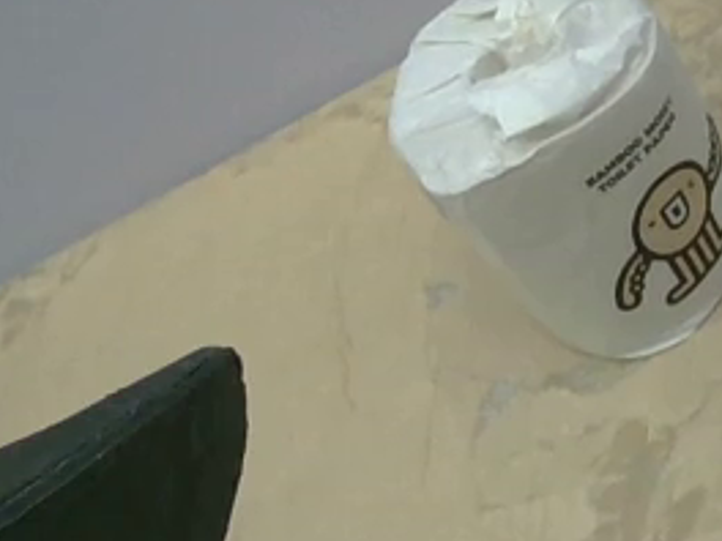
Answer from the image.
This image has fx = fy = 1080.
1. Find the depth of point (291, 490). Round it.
~46cm
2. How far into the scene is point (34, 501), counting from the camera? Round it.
~10cm
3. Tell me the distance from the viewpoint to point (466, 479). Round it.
~41cm
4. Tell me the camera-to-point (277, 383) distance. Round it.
~50cm
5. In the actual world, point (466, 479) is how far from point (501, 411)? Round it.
~3cm
